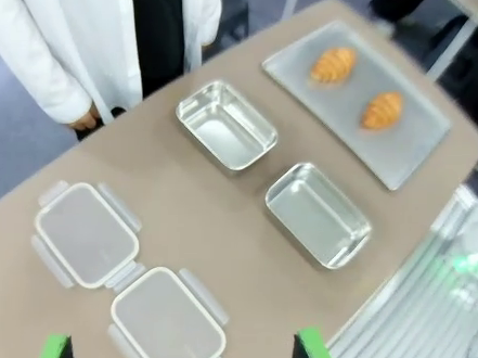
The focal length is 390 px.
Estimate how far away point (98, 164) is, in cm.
74.6
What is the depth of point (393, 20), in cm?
196.5
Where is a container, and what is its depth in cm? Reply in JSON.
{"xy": [225, 126], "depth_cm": 77.6}
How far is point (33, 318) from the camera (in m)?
0.651
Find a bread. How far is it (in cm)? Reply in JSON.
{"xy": [334, 64], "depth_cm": 79.5}
